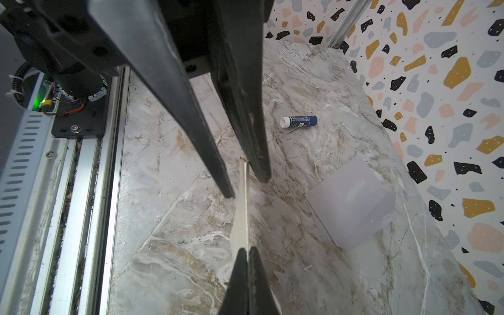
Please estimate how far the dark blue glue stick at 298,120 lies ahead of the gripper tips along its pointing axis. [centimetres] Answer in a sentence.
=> I'd say 36.1 cm.
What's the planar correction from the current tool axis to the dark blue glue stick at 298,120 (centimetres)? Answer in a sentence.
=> Shift 12.8 cm right and 3.7 cm down.
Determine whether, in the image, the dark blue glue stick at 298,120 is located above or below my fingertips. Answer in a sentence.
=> The dark blue glue stick at 298,120 appears above the fingertips in the image.
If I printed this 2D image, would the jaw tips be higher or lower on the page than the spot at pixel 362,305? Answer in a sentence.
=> In the 2D image, the jaw tips appear higher than the spot at pixel 362,305.
